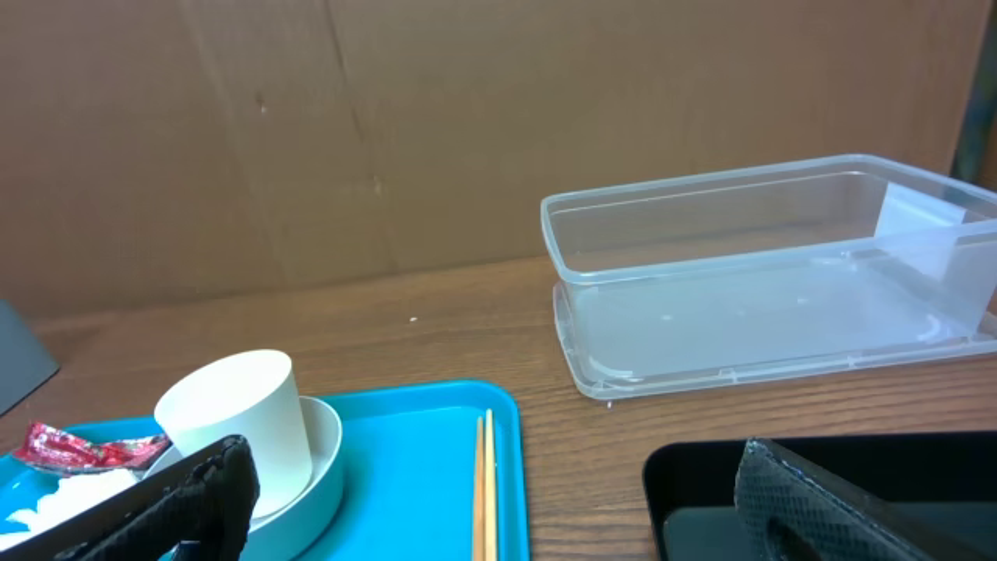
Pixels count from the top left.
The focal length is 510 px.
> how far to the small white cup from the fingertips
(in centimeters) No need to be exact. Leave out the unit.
23
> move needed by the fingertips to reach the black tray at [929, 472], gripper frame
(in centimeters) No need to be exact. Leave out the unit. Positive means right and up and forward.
(22, -12, 12)
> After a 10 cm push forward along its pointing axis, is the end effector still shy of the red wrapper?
Yes
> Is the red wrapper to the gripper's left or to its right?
left
